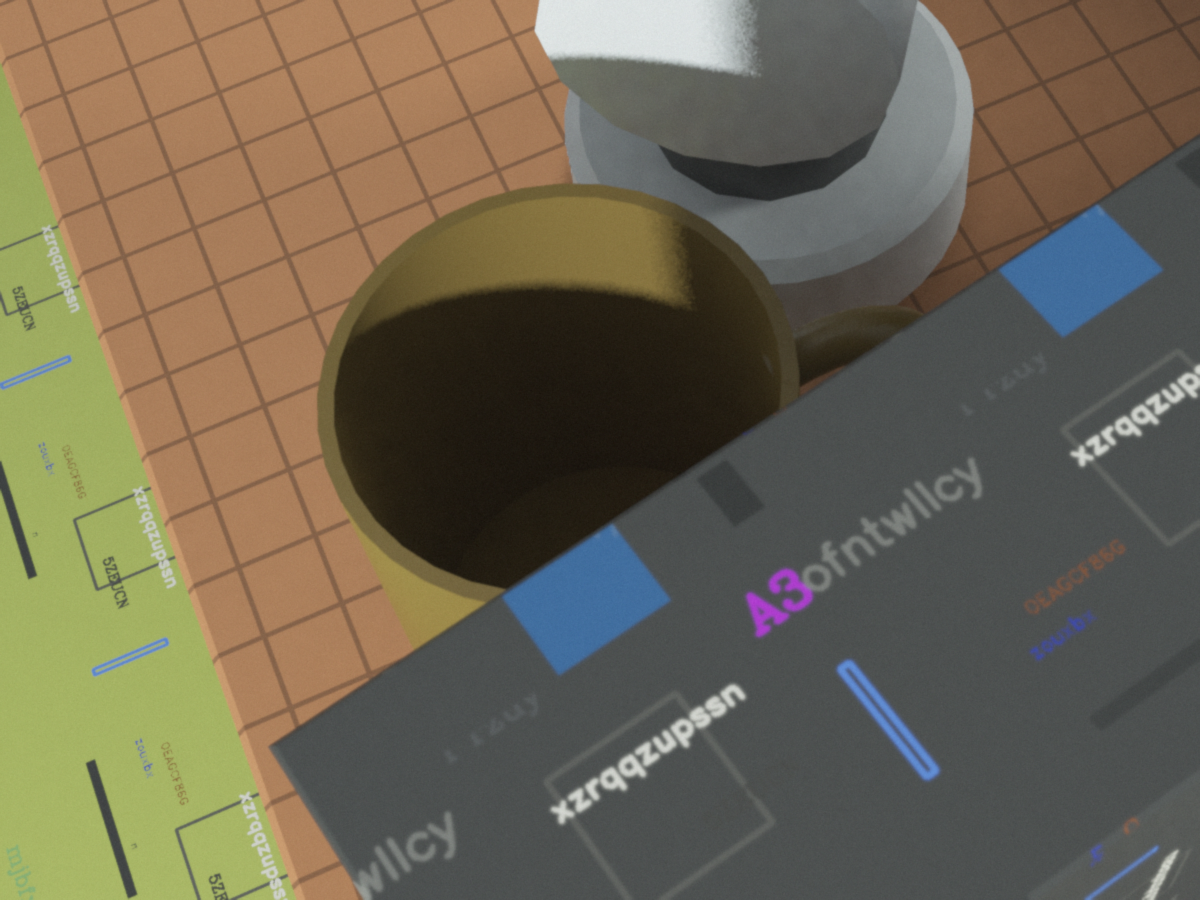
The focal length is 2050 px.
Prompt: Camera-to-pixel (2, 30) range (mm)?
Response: 559 mm

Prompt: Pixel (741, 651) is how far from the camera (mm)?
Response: 225 mm

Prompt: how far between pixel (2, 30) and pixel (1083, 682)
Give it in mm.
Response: 425 mm

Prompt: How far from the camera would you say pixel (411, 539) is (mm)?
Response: 428 mm

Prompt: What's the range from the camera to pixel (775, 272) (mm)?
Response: 460 mm

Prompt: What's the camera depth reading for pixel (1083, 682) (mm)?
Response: 219 mm

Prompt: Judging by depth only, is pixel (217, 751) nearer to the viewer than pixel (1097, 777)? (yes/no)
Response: No

